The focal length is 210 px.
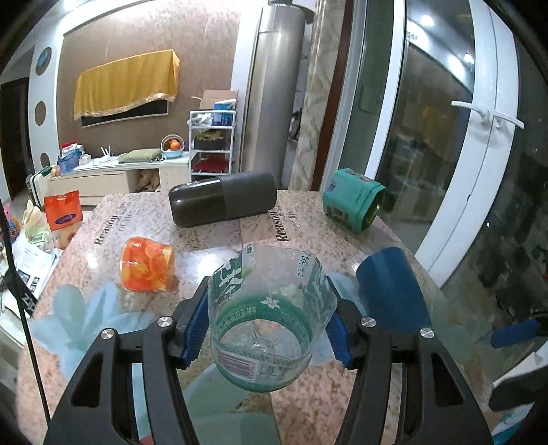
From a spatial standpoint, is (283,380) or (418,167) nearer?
(283,380)

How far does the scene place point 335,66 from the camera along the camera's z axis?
104.7 cm

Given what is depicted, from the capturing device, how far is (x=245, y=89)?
55.21 inches

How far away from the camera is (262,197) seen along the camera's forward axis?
1.151 feet

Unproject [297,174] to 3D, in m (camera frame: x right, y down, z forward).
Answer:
(0.203, -0.390, 1.508)

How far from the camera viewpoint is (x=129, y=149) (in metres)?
1.623

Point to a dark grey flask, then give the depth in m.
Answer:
(223,199), 0.321 m

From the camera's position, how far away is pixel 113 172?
1.411m

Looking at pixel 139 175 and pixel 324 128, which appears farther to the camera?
pixel 139 175

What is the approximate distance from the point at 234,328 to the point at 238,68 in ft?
6.224

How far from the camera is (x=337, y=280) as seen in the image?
0.923 ft

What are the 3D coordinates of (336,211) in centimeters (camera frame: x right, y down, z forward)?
(12.7, -3.1, 38.5)

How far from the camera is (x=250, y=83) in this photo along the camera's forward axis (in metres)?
1.256

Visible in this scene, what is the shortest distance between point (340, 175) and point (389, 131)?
72.8 cm

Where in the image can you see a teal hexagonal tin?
[353, 202]

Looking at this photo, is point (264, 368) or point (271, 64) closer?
point (264, 368)

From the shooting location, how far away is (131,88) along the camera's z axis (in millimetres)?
1239

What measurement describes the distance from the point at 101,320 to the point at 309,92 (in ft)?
4.773

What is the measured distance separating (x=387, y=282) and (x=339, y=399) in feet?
0.454

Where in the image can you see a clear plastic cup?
[267, 318]

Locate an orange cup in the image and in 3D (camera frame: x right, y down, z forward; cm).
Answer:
(147, 264), at (-12.7, 3.8, 19.0)
